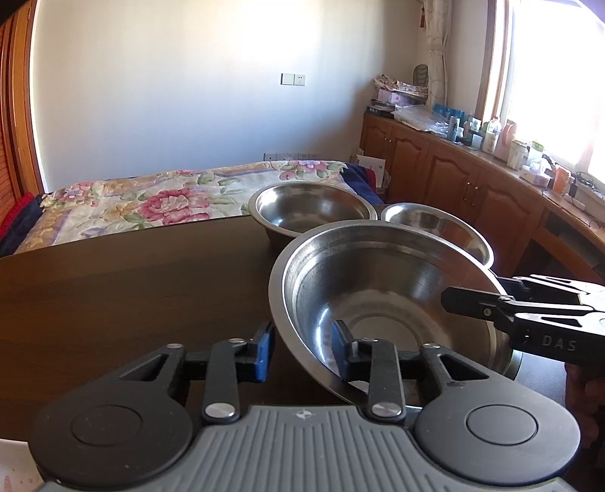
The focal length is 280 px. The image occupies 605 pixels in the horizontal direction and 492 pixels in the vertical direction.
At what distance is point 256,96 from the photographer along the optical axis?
1.654 meters

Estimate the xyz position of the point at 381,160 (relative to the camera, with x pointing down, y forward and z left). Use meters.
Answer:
(-0.709, 1.839, -0.532)

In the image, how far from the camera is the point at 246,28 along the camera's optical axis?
1336 millimetres

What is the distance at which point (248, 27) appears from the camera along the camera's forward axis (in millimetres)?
1328

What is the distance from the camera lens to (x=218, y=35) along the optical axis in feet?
4.288

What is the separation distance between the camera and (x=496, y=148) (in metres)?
1.174

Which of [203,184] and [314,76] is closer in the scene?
[203,184]

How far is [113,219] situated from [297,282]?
2.989 ft

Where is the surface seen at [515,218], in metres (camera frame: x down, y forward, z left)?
(-0.184, 0.956, -0.910)

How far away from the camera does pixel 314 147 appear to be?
6.591ft

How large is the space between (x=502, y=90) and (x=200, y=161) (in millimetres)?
2098

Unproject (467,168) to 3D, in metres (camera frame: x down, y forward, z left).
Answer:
(-0.462, 1.176, -0.803)

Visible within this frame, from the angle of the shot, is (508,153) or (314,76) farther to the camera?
(314,76)

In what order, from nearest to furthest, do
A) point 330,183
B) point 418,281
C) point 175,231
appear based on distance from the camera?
point 418,281
point 175,231
point 330,183

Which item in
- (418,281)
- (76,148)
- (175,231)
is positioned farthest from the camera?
(76,148)

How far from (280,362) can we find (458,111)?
1.885m

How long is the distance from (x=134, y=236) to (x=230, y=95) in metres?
1.724

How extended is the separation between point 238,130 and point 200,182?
905 millimetres

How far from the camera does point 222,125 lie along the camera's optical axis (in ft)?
5.588

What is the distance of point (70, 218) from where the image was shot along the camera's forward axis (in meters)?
0.744

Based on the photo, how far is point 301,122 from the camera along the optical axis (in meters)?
1.862

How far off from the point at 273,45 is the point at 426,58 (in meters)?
1.165
